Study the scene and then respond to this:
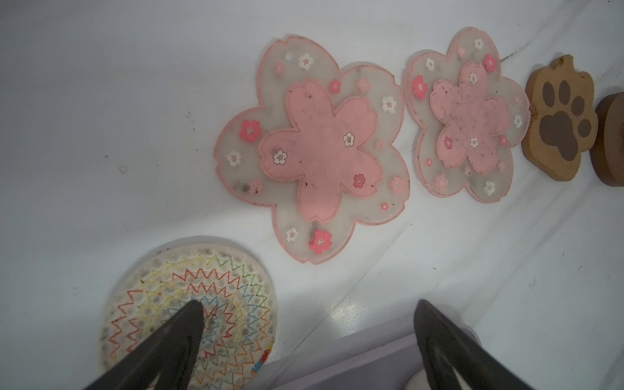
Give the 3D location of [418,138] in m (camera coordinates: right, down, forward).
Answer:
(0.095, -0.042, 0.192)

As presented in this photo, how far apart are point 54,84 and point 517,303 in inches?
16.49

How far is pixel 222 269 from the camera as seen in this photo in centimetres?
15.1

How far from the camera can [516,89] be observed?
224 millimetres

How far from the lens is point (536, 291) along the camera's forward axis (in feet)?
0.796

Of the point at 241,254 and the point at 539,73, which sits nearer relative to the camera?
the point at 241,254

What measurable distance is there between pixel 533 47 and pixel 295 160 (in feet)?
0.939

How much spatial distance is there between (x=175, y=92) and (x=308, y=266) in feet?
0.473

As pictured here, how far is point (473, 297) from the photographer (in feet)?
0.712

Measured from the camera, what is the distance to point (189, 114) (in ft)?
0.467

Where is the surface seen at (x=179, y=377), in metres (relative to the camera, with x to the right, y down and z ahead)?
(-0.047, 0.064, 0.080)

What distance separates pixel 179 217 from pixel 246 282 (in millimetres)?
61

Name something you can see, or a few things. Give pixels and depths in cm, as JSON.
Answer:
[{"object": "brown paw coaster", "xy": [559, 118], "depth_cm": 23.9}, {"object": "beige woven coaster", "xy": [202, 280], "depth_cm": 14.7}]

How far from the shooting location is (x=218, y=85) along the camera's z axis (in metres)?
0.147

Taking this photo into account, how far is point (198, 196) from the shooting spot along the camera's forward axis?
0.145 metres

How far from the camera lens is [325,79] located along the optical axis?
16.8 centimetres

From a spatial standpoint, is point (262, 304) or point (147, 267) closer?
point (147, 267)

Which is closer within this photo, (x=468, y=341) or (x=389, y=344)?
(x=468, y=341)
